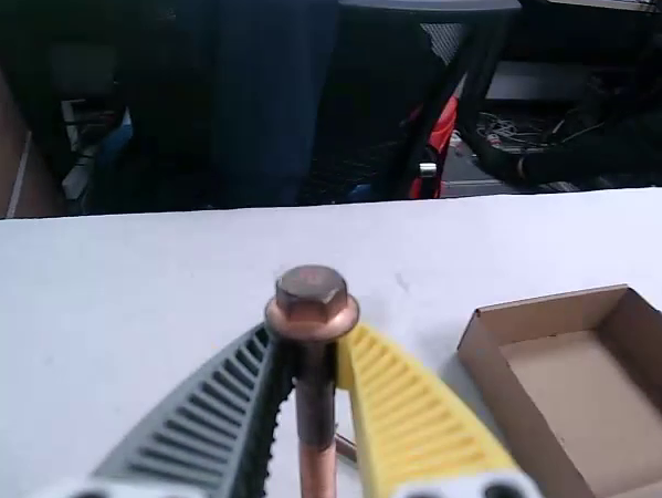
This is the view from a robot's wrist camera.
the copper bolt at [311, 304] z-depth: 4.2 in.
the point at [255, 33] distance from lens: 18.7 in.
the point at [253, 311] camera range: 17.4 in.
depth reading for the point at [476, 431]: 3.4 in.
